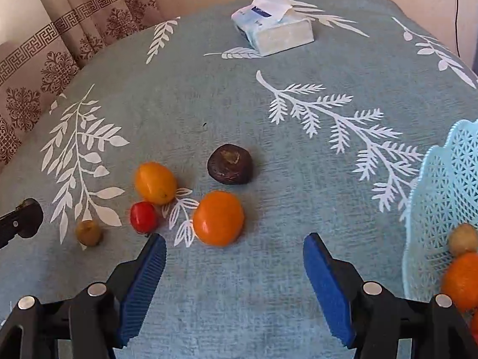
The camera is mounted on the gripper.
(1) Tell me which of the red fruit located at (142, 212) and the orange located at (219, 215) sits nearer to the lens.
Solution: the orange
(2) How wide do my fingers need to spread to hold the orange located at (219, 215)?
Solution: approx. 0.036 meters
